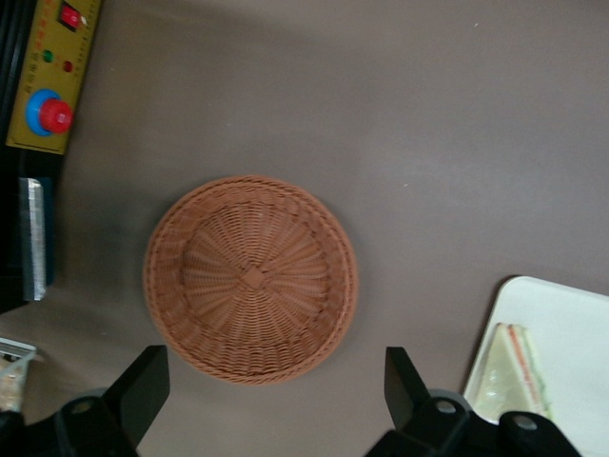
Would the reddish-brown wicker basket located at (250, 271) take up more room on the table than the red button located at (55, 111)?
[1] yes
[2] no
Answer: [1]
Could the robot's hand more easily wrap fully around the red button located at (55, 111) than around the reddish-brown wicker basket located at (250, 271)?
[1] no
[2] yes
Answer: [2]
